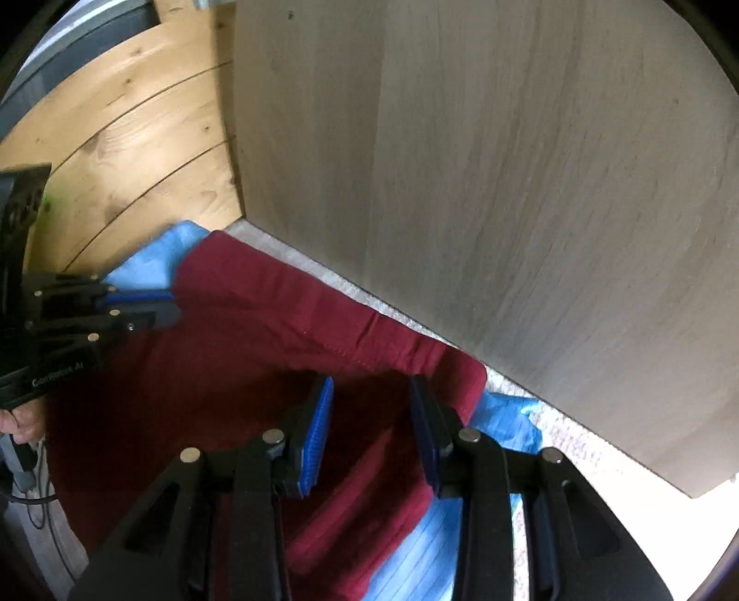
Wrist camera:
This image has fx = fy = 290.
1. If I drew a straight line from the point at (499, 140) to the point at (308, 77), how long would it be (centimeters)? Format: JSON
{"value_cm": 15.4}
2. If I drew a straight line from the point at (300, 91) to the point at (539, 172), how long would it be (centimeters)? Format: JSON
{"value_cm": 18.8}
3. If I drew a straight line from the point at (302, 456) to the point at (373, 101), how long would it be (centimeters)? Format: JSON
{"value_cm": 19.6}
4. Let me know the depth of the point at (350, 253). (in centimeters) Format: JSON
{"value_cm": 23.8}
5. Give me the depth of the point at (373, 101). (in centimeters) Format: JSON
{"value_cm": 15.2}
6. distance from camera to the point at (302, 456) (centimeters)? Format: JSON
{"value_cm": 6.7}
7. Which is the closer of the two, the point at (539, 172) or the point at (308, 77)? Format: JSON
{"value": "point at (539, 172)"}
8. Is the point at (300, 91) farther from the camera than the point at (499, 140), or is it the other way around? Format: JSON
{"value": "point at (300, 91)"}
